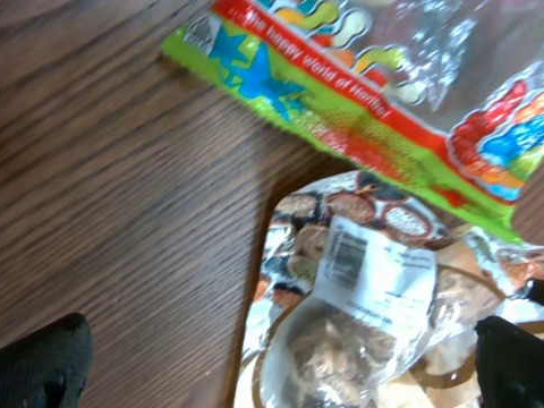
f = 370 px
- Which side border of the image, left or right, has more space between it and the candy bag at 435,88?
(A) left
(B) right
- A
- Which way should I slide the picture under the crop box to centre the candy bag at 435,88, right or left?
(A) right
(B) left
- B
